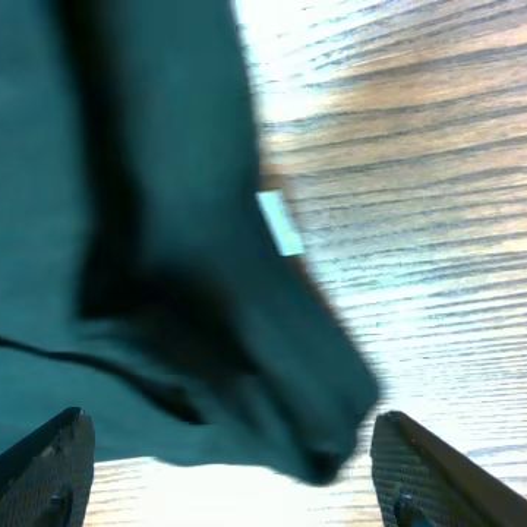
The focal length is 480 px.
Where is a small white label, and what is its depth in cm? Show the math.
Position in the image: (278, 223)
Edges: (265, 190), (295, 256)
Size in the image = sqrt((295 - 265)**2 + (256 - 190)**2) = 72 px
True size ~ 2.7 cm
Depth = focal length * true size / size in the image = 480 * 2.7 / 72 = 18.0 cm
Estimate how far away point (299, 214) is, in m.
0.169
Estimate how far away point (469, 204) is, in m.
0.157
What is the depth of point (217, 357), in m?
0.190
